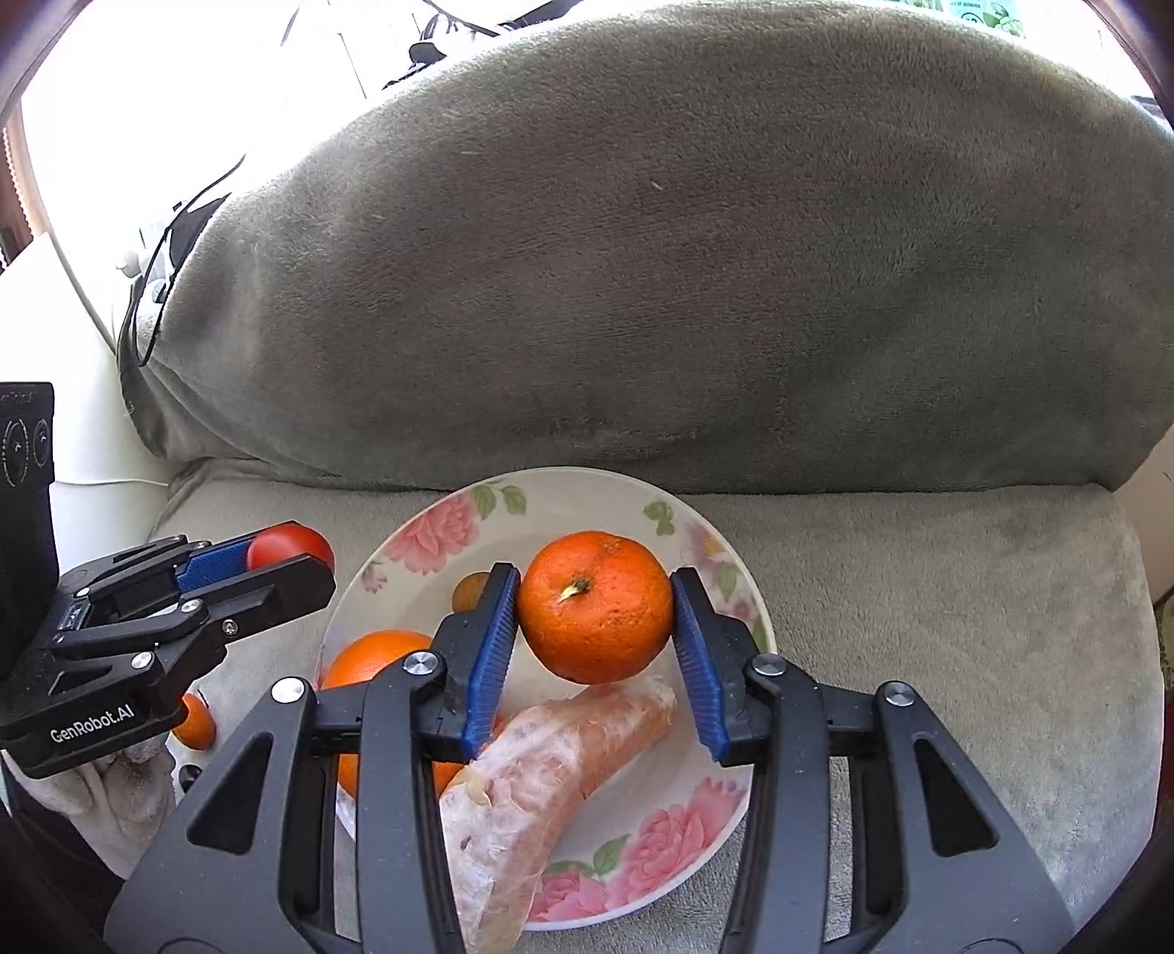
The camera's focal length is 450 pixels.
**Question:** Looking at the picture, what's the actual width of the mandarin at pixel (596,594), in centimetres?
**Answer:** Roughly 3.8 cm

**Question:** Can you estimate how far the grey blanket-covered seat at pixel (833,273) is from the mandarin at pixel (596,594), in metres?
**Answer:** Roughly 0.109 m

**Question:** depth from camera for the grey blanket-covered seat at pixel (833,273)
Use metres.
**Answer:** Roughly 0.108 m

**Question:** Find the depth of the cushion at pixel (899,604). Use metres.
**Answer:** Roughly 0.139 m

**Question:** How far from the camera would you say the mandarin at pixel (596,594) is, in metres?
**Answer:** Roughly 0.102 m

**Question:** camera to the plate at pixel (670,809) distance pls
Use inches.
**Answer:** Roughly 4.1 in

